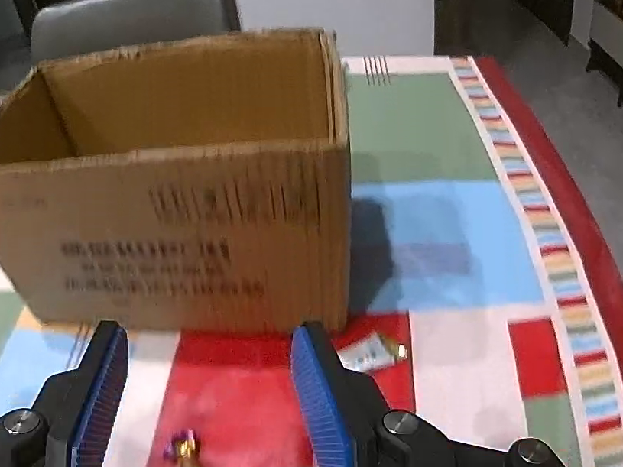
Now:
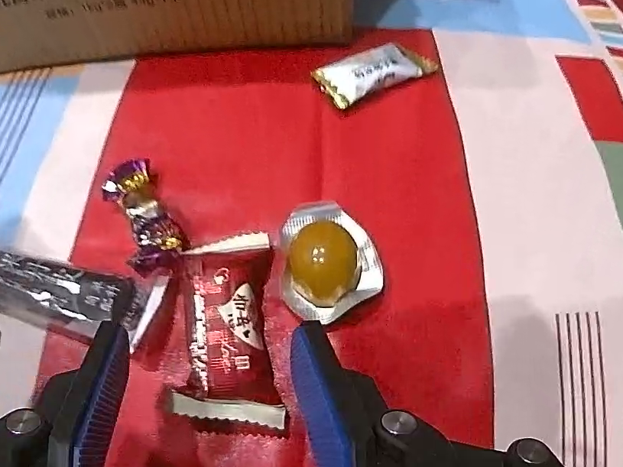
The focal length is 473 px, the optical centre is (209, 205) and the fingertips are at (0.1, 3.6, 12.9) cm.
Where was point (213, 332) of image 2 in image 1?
out of view
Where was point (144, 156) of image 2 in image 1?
[191, 427]
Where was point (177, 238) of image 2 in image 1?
out of view
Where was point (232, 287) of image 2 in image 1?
out of view
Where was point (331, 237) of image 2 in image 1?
out of view
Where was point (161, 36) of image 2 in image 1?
[201, 323]
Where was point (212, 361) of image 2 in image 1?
out of view
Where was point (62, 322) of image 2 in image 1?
out of view
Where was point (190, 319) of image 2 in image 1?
out of view
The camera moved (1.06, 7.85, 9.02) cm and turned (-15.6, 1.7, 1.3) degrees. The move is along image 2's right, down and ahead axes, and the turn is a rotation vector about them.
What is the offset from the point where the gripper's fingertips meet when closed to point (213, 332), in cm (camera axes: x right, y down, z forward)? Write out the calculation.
Same point in image 1: out of view, so can't triangulate
Depth by eye ≈ 13.7 cm
Right of the camera = (x − centre x) × depth / focal length = (213 − 209) × 13.7 / 473 = 0.1 cm
Down from the camera = (y − centre y) × depth / focal length = (332 − 205) × 13.7 / 473 = 3.7 cm
Offset = (right, down, depth) − fingertips = (0.1, 3.7, 13.7) − (0.1, 3.6, 12.9) = (0.0, 0.1, 0.8) cm
Is that point where the fingertips would close? maybe
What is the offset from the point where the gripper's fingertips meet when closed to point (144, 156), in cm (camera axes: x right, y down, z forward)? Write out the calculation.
Same point in image 1: (191, 427)
Lens distortion: too large to triangulate
Depth by eye ≈ 20.3 cm
Right of the camera = (x − centre x) × depth / focal length = (144 − 209) × 20.3 / 473 = -2.8 cm
Down from the camera = (y − centre y) × depth / focal length = (156 − 205) × 20.3 / 473 = -2.1 cm
Offset = (right, down, depth) − fingertips = (-2.8, -2.1, 20.3) − (0.1, 3.6, 12.9) = (-2.9, -5.7, 7.4) cm
Is that point where the fingertips would close? no
